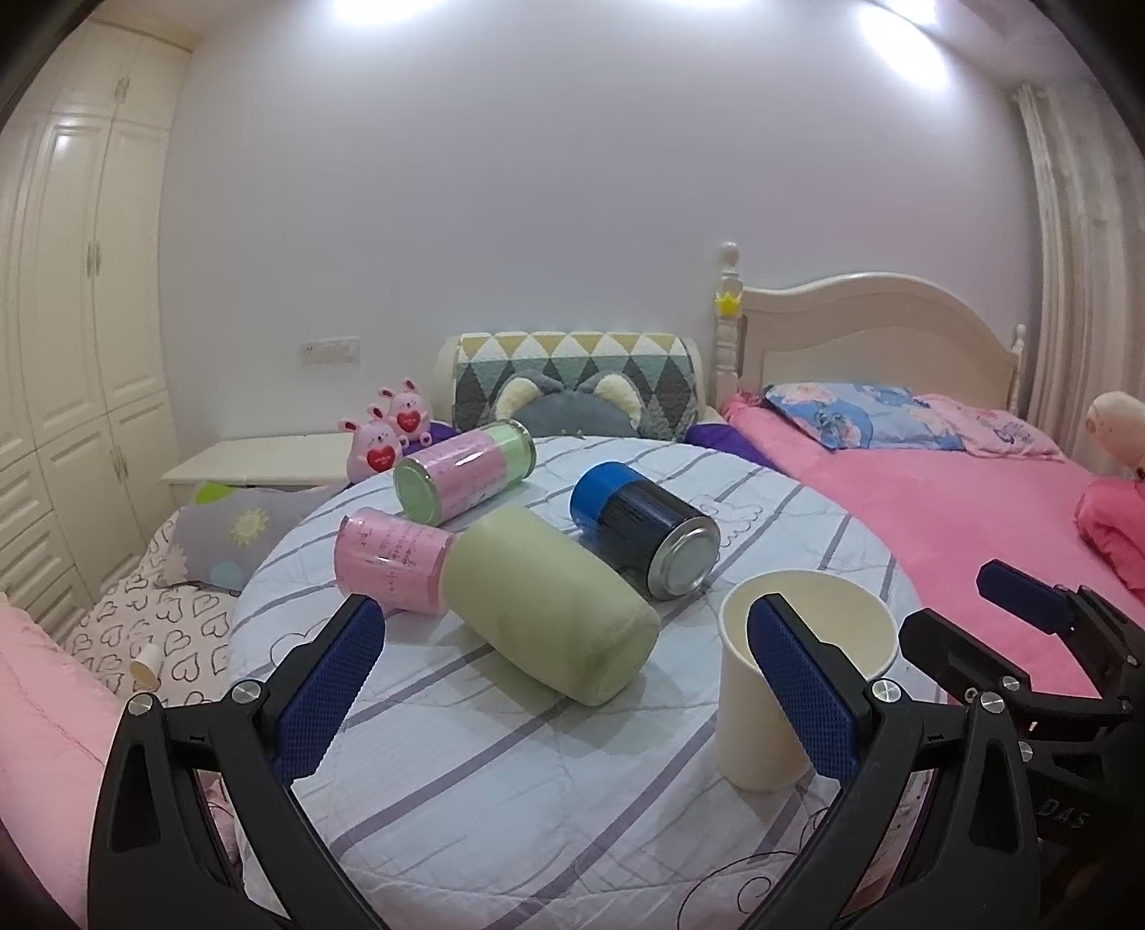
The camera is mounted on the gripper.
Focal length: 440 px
To widen the gap between the blue can @ (645, 537) and the pink-green can @ (466, 480) by moving only the blue can @ (645, 537), should it be shoved right or left in the image?
right
To swap the blue can @ (645, 537) and the pink can @ (391, 559), which way should someone at the camera slide the blue can @ (645, 537), right or left?
left
To push the pink can @ (391, 559) off the nearer of the photo's left and right edges, which side of it do I poke, left or right?
right
For the green cup and the pink-green can @ (466, 480) to be equally far from the camera by moving only the pink-green can @ (466, 480), should the pink-green can @ (466, 480) go toward the camera or away from the camera?
toward the camera
